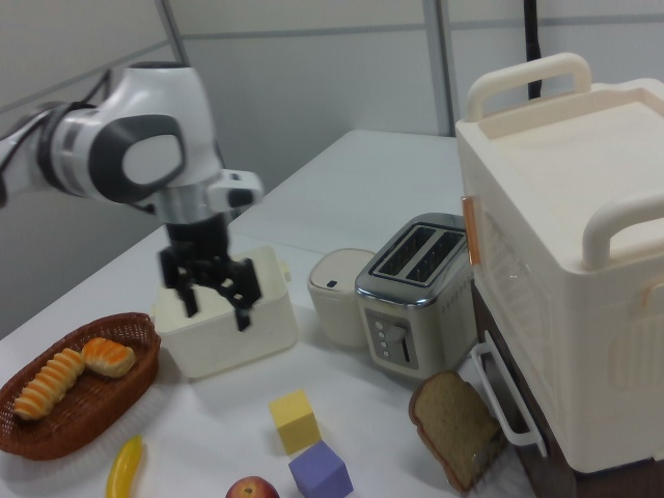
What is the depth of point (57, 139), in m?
0.66
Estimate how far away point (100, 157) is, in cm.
62.7
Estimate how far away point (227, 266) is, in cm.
79.6
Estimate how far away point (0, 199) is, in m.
0.66
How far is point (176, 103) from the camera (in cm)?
68.8
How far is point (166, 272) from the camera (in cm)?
85.4
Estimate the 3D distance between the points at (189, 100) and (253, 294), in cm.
25.6
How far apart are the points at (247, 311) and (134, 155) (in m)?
0.27
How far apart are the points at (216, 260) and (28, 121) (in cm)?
26.4
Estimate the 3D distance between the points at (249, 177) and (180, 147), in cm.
11.9
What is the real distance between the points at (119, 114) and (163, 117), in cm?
4.7
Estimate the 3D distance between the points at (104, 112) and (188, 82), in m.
0.10
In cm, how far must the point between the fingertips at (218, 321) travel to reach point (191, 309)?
4.5
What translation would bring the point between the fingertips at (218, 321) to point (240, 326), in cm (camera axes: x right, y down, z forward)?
3.5, 0.3, -3.6
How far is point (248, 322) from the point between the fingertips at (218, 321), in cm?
5.5
